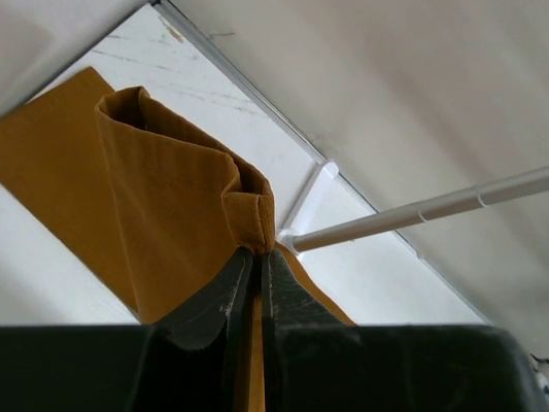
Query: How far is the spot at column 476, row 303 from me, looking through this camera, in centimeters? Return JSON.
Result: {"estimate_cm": 88.0}
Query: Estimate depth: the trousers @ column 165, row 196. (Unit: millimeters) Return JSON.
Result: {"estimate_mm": 179}
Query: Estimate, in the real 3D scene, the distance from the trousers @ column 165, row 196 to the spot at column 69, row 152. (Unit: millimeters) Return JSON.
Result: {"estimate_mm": 364}
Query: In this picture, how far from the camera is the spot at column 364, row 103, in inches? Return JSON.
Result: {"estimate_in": 24.5}
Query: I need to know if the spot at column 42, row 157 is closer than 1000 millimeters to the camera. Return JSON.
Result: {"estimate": true}
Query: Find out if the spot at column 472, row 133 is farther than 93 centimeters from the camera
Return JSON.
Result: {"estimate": false}
